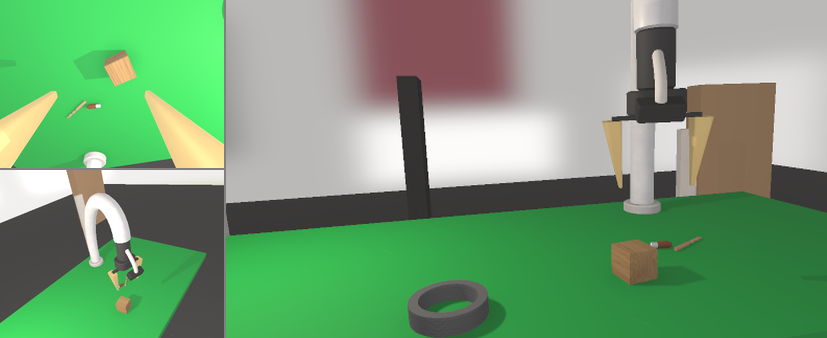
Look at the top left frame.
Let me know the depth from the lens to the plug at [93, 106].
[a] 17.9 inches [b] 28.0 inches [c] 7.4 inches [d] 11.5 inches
[d]

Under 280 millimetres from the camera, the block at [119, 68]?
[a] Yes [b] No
[a]

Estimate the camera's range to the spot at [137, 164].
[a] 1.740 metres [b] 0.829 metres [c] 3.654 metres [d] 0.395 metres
[a]

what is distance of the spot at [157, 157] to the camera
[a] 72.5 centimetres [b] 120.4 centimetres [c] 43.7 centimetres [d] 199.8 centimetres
[c]

